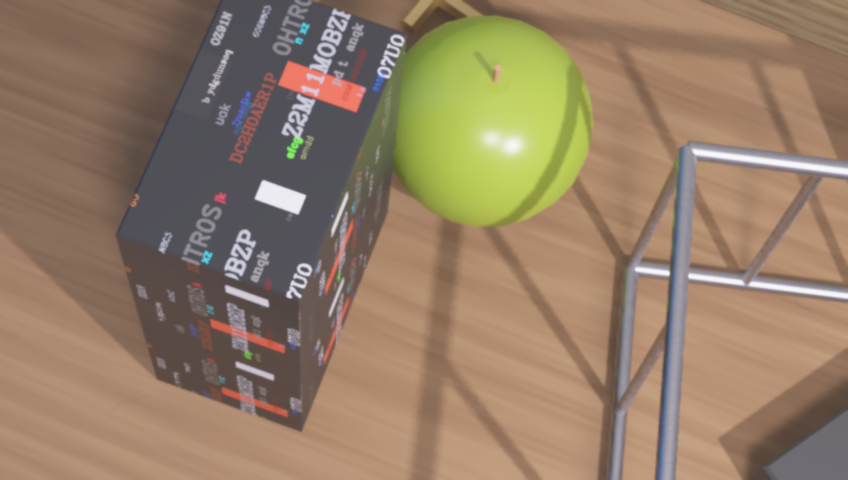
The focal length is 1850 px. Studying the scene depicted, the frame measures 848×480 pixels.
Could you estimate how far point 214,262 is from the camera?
1.834 ft

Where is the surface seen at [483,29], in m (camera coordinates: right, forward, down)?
(0.022, 0.694, -0.079)

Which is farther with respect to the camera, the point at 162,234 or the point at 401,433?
the point at 401,433

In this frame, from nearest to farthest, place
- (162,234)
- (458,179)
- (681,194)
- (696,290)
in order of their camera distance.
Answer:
(162,234)
(681,194)
(458,179)
(696,290)

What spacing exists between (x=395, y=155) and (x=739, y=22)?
0.574 ft

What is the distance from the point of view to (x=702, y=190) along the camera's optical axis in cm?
75.2

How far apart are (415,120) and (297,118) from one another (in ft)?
0.377

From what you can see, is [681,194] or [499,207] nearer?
[681,194]

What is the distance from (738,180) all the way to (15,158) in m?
0.293

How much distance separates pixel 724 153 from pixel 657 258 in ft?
0.417

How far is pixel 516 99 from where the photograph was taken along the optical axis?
0.679 meters

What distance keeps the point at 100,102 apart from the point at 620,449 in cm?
25.1

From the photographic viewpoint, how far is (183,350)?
2.155 feet

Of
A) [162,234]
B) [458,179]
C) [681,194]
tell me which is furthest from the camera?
[458,179]

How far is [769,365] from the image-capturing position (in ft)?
2.386

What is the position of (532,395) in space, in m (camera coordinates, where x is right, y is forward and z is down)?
(0.042, 0.717, 0.060)

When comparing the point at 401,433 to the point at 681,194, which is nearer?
the point at 681,194

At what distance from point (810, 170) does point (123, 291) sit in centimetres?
27.1

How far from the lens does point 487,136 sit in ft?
2.221

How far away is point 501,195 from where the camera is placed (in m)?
0.688

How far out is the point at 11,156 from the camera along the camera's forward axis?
0.740m

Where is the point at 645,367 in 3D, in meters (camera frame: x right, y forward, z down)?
(0.078, 0.649, 0.045)

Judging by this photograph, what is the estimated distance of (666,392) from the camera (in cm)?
58.9
